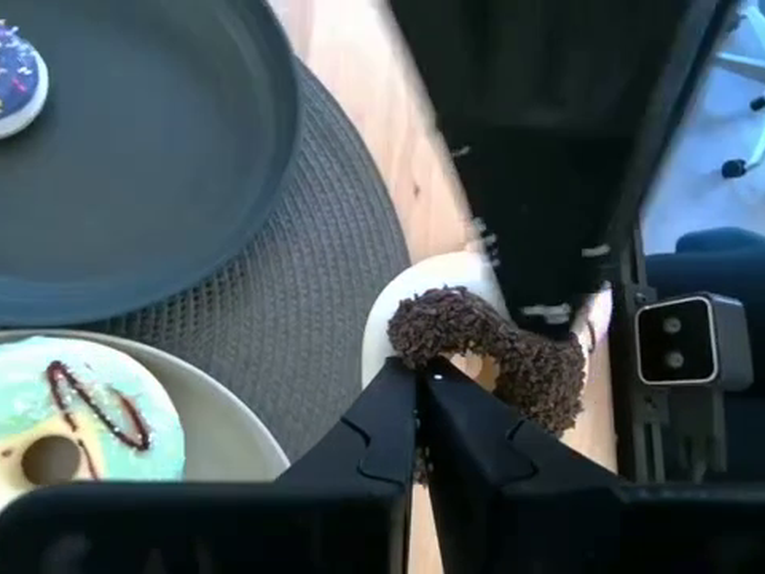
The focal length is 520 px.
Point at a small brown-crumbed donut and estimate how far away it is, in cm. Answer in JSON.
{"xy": [445, 324], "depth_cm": 10.4}
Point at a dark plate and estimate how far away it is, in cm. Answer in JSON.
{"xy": [43, 228], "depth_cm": 20.4}
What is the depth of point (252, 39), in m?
0.248
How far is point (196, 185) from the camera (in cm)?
23.1
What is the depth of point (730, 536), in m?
0.035
